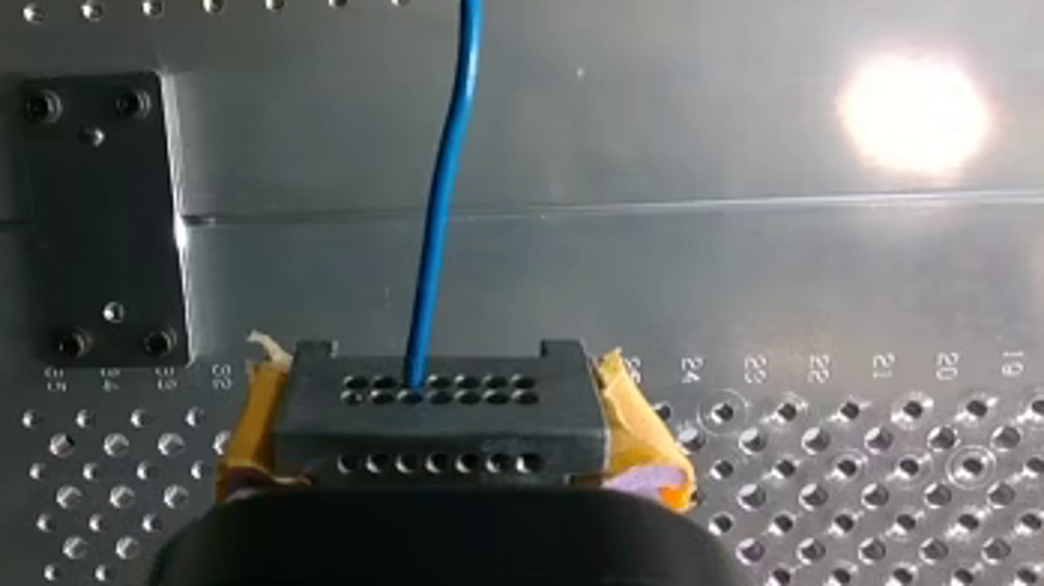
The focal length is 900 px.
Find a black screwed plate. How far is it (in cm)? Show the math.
Pixel: (103, 219)
Opposite edges: (82, 76), (111, 365)
Size in pixels = sqrt((111 - 82)^2 + (365 - 76)^2) = 290 px
Actual size ≈ 9.7 cm
Depth = focal length * actual size / size in pixels = 900 * 9.7 / 290 = 30.1 cm
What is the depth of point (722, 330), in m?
0.295
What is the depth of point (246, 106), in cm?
29.4
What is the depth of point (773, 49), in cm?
27.6
